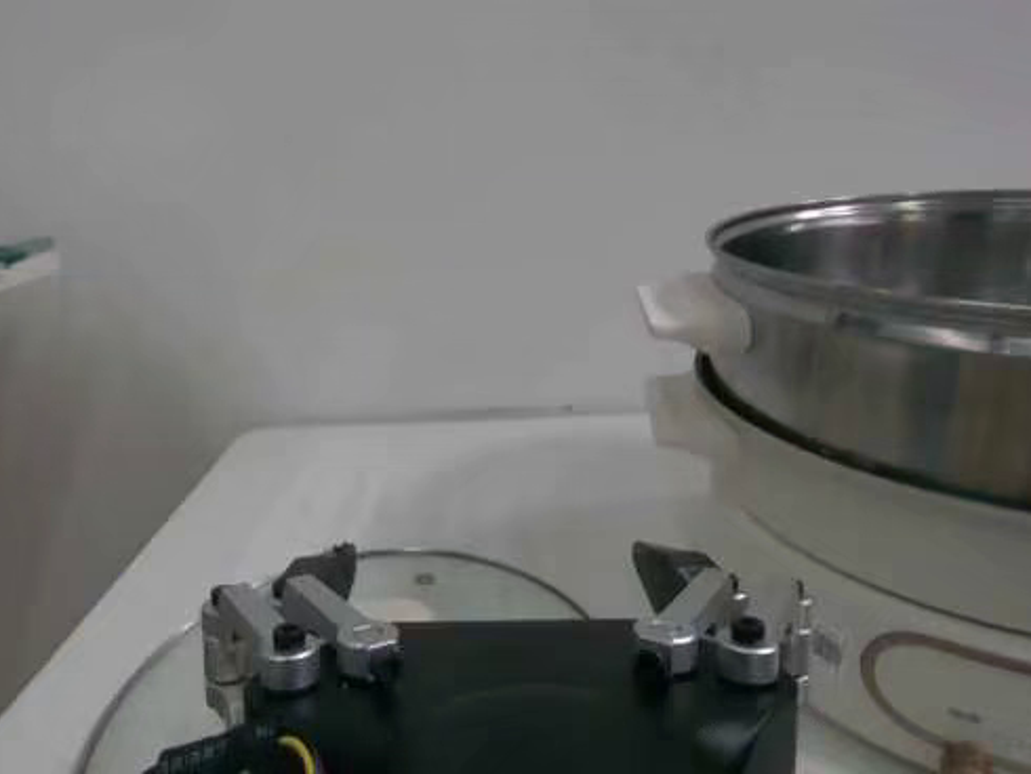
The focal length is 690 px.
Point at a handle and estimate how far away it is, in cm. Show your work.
Location: (695, 316)
Opposite edges: (642, 313), (745, 313)
Size in pixels = 745 - 642 = 103 px
Real size: about 4.8 cm
Depth = focal length * real size / size in pixels = 690 * 4.8 / 103 = 32.2 cm
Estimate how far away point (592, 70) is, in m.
0.583
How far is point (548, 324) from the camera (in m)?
0.673
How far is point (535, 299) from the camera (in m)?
0.664
